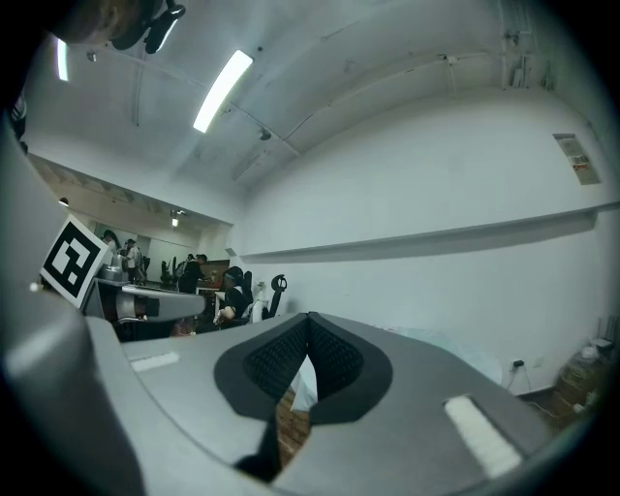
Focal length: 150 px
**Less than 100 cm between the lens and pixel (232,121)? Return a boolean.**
False

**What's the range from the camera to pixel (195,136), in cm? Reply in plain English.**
Pixel (195,136) lies at roughly 181.9 cm from the camera.

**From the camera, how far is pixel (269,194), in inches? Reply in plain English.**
Pixel (269,194) appears at a camera distance of 101.8 in.

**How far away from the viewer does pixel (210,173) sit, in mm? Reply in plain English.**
In this image, the depth of pixel (210,173) is roughly 2629 mm.

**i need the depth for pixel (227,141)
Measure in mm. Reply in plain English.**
The distance from the camera to pixel (227,141) is 2090 mm.

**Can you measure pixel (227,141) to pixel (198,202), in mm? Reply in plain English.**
The distance from pixel (227,141) to pixel (198,202) is 1296 mm.

